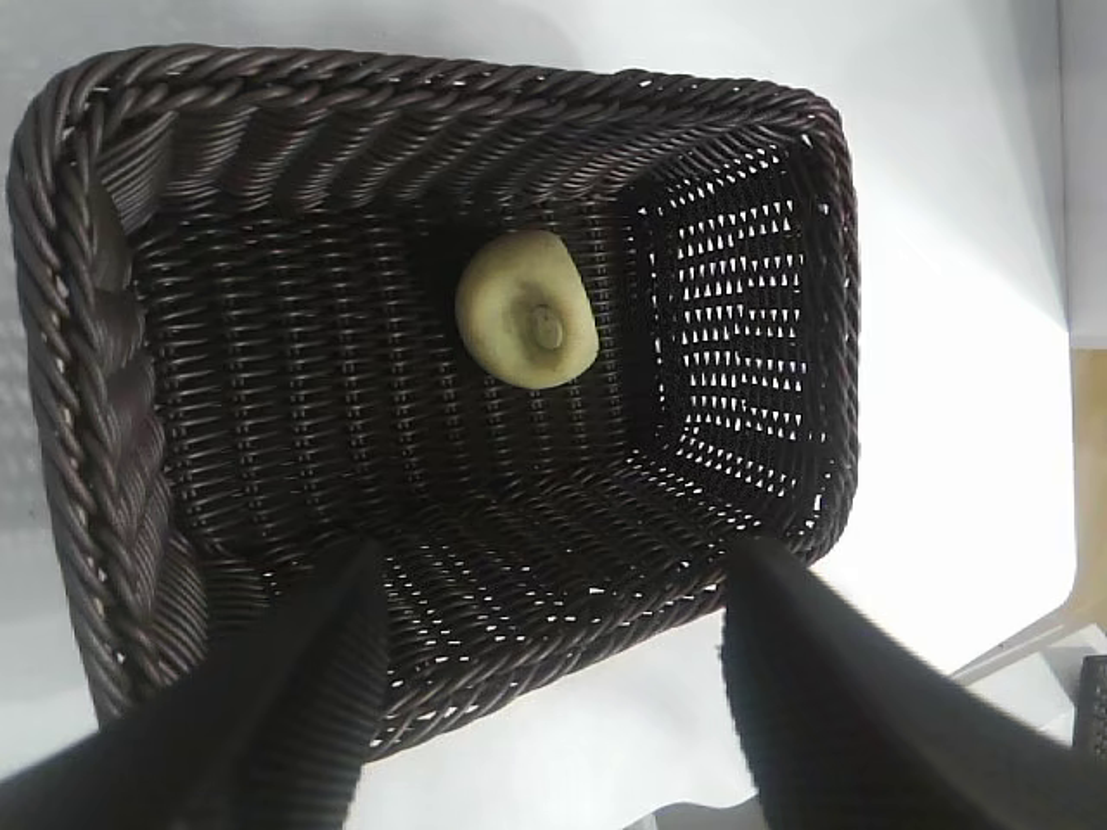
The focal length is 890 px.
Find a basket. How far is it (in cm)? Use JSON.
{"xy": [251, 225], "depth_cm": 31.5}
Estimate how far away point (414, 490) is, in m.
0.356
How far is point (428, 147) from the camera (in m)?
0.287
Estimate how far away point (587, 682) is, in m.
0.424
